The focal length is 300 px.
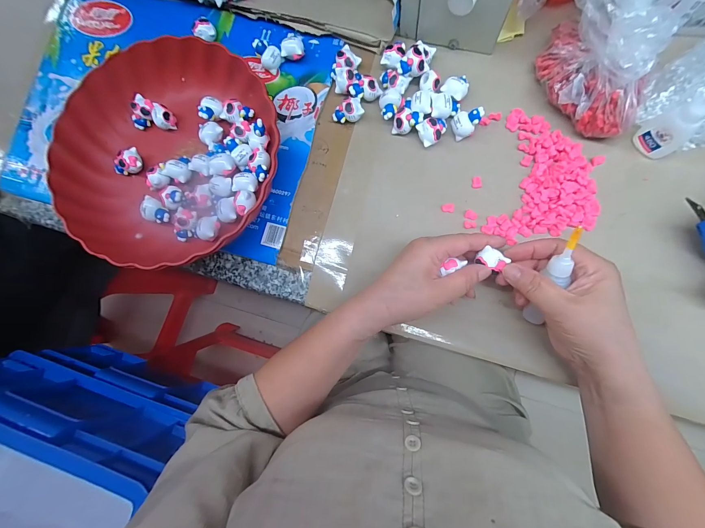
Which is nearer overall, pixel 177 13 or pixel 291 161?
pixel 291 161

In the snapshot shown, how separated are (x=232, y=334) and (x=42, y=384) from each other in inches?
25.59

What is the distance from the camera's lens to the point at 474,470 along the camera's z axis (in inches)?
8.55

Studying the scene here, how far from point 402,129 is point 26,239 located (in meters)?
0.736

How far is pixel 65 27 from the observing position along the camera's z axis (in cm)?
40.5

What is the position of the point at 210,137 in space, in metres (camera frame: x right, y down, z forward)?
(-0.158, -0.141, 0.338)

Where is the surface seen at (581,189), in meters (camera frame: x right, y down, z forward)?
(0.224, -0.074, 0.299)

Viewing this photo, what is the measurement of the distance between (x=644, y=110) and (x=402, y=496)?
41.6 centimetres

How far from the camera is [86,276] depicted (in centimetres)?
71.6

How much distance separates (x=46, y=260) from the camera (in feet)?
2.077

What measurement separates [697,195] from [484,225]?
19.8 cm

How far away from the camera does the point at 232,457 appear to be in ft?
0.771

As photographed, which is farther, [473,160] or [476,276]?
[473,160]

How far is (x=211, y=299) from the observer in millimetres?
1122

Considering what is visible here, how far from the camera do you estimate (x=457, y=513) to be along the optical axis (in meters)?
0.194

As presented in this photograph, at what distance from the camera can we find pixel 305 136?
35.0 centimetres

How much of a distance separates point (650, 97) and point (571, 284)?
226 mm

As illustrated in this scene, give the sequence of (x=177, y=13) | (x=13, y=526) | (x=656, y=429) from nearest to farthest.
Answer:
(x=656, y=429), (x=177, y=13), (x=13, y=526)

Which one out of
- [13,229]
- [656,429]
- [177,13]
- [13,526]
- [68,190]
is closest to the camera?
[656,429]

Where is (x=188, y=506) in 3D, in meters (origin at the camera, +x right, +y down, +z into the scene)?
(-0.109, 0.161, 0.203)

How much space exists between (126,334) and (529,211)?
149.9 cm

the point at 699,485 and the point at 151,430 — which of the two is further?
the point at 151,430

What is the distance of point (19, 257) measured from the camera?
580 millimetres
